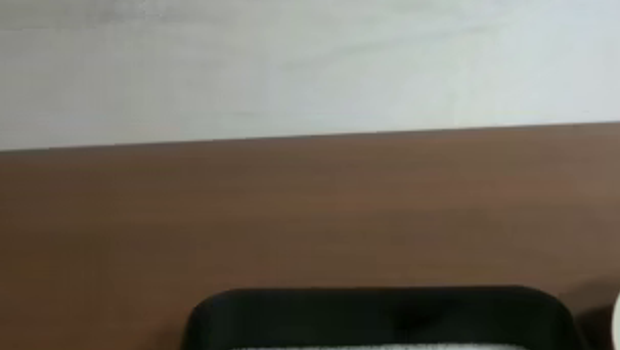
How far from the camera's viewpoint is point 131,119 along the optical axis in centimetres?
62.9

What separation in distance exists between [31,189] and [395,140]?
323 millimetres

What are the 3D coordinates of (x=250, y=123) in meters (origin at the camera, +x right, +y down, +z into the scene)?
(-0.056, -0.047, 0.634)

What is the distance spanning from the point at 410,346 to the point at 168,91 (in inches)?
14.44

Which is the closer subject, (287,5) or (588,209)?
(588,209)

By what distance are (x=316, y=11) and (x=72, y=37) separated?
0.706ft

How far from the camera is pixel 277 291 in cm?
33.7

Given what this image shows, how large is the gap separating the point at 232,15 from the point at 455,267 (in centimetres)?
30.2

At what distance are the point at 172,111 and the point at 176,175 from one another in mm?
81

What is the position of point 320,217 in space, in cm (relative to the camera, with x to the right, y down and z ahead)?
(0.8, 3.3, 49.6)

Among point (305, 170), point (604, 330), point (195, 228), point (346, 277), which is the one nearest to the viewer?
point (604, 330)

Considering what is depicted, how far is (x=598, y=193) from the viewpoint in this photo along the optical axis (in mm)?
513

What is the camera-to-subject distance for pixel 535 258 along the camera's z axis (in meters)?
0.436

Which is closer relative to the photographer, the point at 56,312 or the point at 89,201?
the point at 56,312

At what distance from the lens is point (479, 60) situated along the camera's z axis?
2.021 ft

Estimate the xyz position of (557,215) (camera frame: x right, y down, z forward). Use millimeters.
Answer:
(182, 31, 486)

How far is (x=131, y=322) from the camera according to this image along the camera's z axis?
0.391 meters

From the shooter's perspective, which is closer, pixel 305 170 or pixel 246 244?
pixel 246 244

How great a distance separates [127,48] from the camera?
0.598 m

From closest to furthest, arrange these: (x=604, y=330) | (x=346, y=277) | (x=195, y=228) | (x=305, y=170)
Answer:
(x=604, y=330)
(x=346, y=277)
(x=195, y=228)
(x=305, y=170)

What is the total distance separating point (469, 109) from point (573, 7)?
12.6cm

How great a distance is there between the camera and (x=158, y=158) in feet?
1.984

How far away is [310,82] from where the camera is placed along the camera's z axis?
619 millimetres
